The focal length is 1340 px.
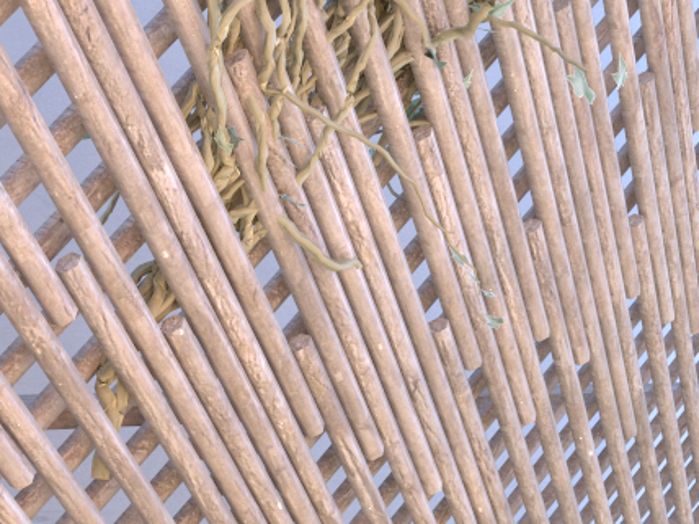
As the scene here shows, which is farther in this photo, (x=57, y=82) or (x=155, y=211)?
(x=57, y=82)

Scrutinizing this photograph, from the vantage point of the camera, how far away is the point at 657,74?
2405 mm

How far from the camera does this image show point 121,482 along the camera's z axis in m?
1.69

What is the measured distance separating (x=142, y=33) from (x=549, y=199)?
0.86 meters

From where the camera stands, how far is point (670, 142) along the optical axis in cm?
249

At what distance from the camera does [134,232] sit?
5.57ft

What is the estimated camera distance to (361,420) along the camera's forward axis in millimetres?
2016

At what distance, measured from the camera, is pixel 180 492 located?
3617 millimetres

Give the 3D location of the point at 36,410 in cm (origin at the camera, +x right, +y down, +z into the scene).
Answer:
(-38, 17, 163)

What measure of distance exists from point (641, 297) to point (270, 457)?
3.11ft

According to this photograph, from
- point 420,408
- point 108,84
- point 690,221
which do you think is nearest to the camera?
point 108,84

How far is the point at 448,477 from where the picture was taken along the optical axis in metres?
2.23

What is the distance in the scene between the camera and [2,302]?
150 centimetres

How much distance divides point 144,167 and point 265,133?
17cm

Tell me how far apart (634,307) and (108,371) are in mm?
1305

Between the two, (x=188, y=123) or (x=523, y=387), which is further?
(x=523, y=387)

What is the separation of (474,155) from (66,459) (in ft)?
2.49

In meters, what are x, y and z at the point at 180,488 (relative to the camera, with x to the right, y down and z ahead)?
(-0.45, 0.59, 3.61)

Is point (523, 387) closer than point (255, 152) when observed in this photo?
No

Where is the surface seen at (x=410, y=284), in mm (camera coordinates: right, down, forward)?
(86, 37, 2027)

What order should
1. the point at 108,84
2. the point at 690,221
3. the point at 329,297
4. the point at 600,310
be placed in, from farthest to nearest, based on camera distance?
the point at 690,221 → the point at 600,310 → the point at 329,297 → the point at 108,84

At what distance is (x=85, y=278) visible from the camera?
1570 mm

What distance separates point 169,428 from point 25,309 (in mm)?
287
